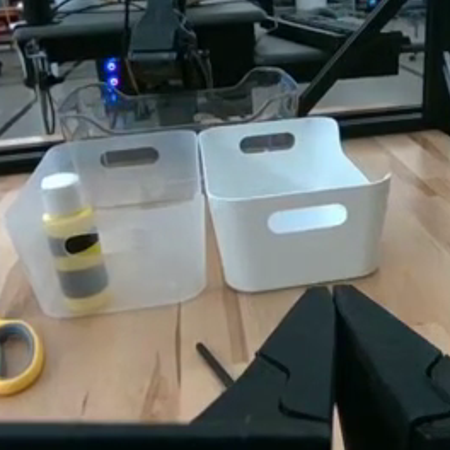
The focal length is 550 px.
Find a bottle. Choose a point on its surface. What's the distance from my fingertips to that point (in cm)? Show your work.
Where the fingertips would meet: at (334, 307), depth ≈ 11.0 cm
Bottle: at (67, 212), depth ≈ 37.3 cm
Ahead = object depth − fingertip depth = 37.3 − 11.0 = 26.3 cm
Right of the fingertips ≈ -15.6 cm
Down from the fingertips ≈ -1.8 cm
Total distance = √(ahead² + right² + down²) = √(26.3² + (-15.6)² + (-1.8)²) = 30.6 cm
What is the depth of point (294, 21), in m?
1.240
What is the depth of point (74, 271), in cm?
39.2
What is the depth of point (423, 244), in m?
0.480
